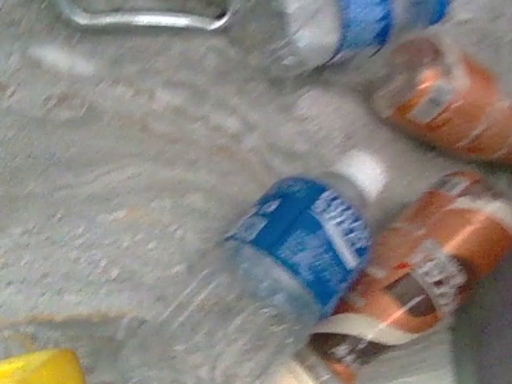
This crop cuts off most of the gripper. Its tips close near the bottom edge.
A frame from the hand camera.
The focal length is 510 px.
What is the remaining forward travel for the fingers to reach the blue-label bottle at column 293, row 249?
a: 217 mm b: 123 mm
=> b
Before grasping the brown bottle at column 440, row 256, should you move the gripper right?
a: Yes b: No
=> a
aim check on the blue-label bottle at column 293, row 249, tolerance 30 mm
a: No b: Yes
=> a
